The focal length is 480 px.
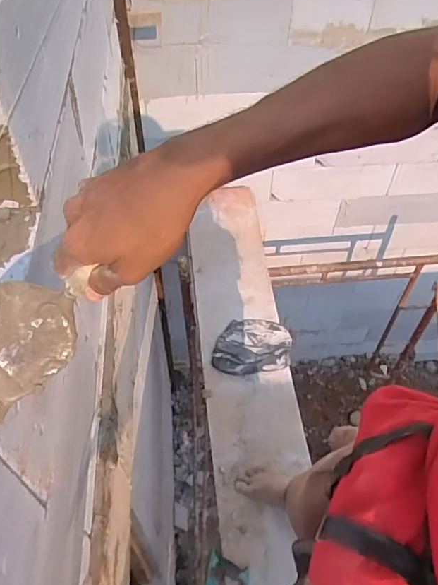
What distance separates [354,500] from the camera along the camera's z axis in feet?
1.551

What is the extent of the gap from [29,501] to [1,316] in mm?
216

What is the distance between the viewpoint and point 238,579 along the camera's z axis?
1278 mm

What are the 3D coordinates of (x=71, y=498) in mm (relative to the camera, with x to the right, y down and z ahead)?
(-204, 283, 676)

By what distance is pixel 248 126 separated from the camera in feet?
1.063

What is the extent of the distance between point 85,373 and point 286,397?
35.84 inches

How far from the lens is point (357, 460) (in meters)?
0.532

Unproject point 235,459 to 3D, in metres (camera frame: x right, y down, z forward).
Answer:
(0.050, 0.501, 1.482)

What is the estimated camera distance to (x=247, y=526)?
4.524 ft

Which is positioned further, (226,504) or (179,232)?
(226,504)

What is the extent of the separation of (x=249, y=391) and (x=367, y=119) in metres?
1.349

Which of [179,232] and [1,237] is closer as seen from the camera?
[179,232]

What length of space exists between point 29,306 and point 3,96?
22.0 centimetres

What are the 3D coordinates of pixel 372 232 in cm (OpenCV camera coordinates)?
(85.4, -34.1, 265.8)

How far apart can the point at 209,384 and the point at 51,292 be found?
1.245 metres

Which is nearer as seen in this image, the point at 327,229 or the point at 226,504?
the point at 226,504

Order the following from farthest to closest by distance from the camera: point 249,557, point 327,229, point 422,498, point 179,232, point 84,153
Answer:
1. point 327,229
2. point 249,557
3. point 84,153
4. point 422,498
5. point 179,232

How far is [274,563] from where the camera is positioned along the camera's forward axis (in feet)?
4.318

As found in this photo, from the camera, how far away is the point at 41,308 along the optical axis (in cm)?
40.8

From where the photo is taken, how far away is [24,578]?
478 mm

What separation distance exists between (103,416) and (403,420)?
1.780ft

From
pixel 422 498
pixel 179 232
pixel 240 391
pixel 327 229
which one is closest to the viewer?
pixel 179 232

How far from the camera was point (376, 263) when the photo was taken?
81.03 inches
